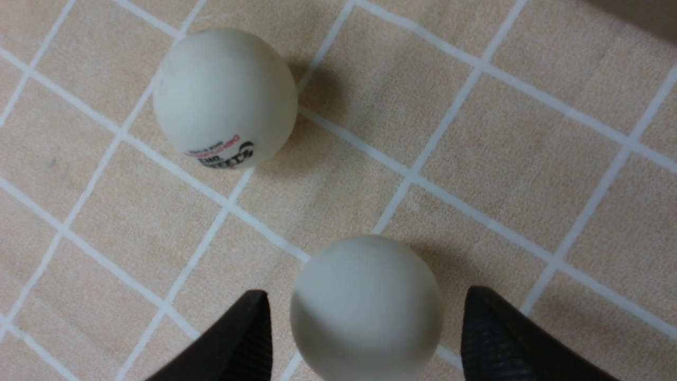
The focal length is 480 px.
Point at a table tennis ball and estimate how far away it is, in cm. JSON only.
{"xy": [224, 94], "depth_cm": 12.4}
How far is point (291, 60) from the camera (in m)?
0.160
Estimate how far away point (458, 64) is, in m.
0.149
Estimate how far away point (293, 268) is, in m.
0.152
